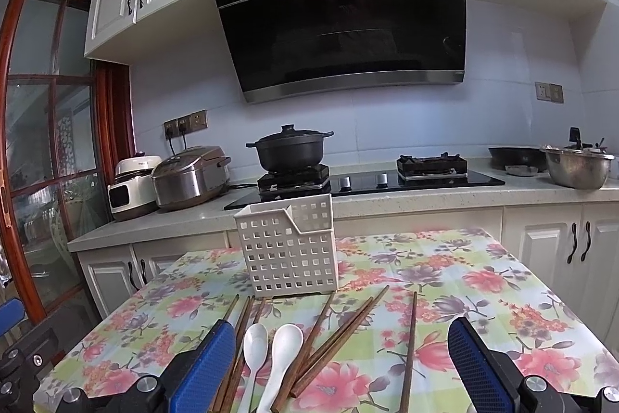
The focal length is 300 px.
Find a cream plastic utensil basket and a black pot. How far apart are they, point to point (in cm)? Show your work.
Cream plastic utensil basket: at (288, 238), depth: about 44.3 cm
Black pot: at (285, 151), depth: about 88.5 cm
Difference across the image: about 29.6 cm
Depth difference = 88.5 - 44.3 = 44.2 cm
Distance = sqrt(difference across the image^2 + depth difference^2) = sqrt(29.6^2 + 44.2^2) = 53.2 cm
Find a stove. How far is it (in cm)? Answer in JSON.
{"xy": [446, 171], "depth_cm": 87.9}
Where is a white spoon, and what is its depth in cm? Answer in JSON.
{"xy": [288, 338], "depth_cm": 34.8}
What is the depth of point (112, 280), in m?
0.863
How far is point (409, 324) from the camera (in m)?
0.375
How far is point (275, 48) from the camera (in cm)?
92.0
